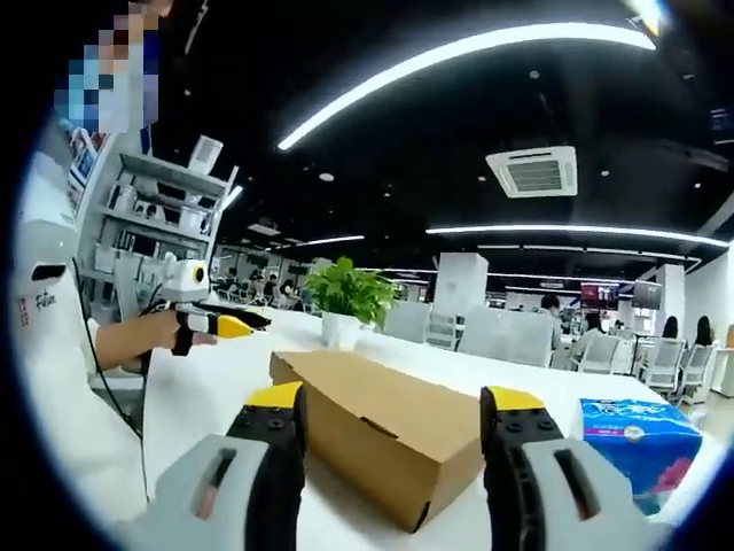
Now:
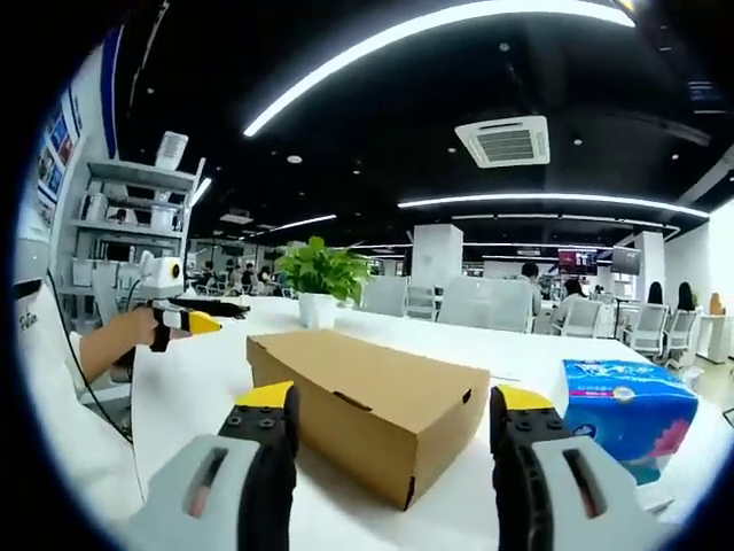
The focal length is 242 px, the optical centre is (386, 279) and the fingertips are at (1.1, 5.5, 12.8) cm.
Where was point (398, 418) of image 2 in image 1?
[418, 445]
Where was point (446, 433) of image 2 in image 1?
[465, 463]
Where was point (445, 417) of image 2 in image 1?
[466, 448]
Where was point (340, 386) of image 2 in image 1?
[363, 410]
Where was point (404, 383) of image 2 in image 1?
[426, 412]
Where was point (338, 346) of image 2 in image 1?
[360, 369]
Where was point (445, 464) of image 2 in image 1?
[458, 491]
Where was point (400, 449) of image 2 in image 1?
[420, 475]
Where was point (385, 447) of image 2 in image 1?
[404, 472]
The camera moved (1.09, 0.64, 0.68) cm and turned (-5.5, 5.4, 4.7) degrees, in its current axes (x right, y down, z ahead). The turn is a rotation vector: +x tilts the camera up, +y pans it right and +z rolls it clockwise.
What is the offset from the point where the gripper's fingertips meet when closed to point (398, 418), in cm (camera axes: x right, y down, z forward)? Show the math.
In image 1: (418, 445)
Lens distortion: too large to triangulate
Depth by eye ≈ 14.6 cm
Right of the camera ≈ 0.8 cm
Down from the camera ≈ 9.6 cm
Offset = (right, down, depth) − fingertips = (0.8, 9.6, 14.6) − (1.1, 5.5, 12.8) = (-0.3, 4.1, 1.8) cm
Would closing now pinch that exact spot? no
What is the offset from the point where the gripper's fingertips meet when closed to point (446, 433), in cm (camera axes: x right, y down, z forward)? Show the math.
In image 1: (465, 463)
Lens distortion: too large to triangulate
Depth by eye ≈ 16.3 cm
Right of the camera ≈ 4.9 cm
Down from the camera ≈ 12.5 cm
Offset = (right, down, depth) − fingertips = (4.9, 12.5, 16.3) − (1.1, 5.5, 12.8) = (3.8, 7.0, 3.5) cm
Would closing now pinch that exact spot? no
